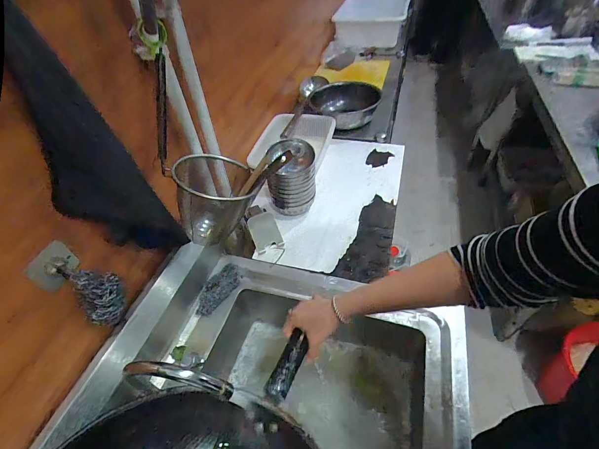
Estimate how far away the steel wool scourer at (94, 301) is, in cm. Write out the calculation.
Edges: (97, 271), (97, 324)
Physical size ≈ 7.8 cm
Size in the image = 324 - 271 = 53 px
Focal length ≈ 310 px
Distance from the camera = focal length × physical size / size in the image = 310 × 7.8 / 53 = 45.6 cm
